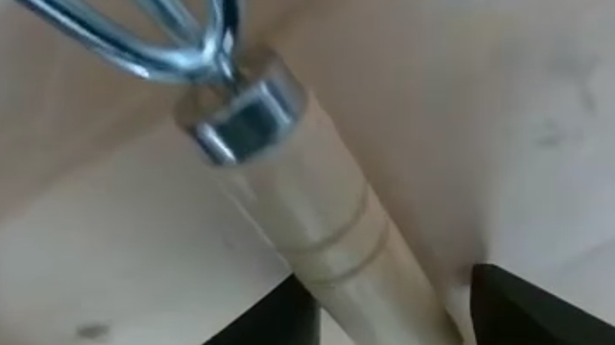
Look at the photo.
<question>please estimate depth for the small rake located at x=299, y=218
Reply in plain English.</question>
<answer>Roughly 0.076 meters from the viewpoint.</answer>
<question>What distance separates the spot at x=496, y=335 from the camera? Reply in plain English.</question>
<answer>It's roughly 0.090 meters from the lens.</answer>
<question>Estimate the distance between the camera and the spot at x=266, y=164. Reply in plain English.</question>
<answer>Looks like 0.071 meters.</answer>
